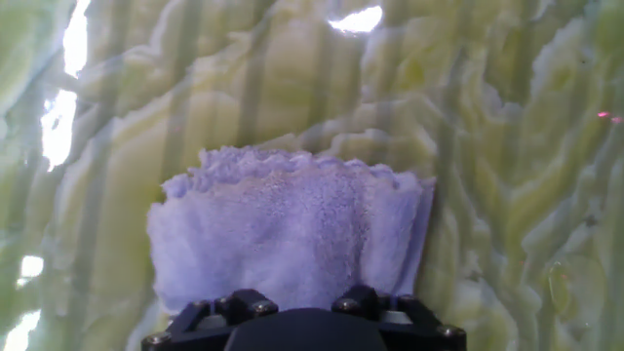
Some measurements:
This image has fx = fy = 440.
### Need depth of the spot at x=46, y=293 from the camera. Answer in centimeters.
Close to 25.1 cm.

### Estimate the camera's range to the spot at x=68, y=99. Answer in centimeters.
The spot at x=68, y=99 sits about 25.2 cm away.

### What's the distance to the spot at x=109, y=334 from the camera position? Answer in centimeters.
25.4 cm.

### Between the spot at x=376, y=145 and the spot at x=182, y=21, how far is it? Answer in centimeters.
I get 13.5 cm.

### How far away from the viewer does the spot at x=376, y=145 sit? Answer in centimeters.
26.5 cm.

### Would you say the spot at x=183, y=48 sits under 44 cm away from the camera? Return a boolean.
true

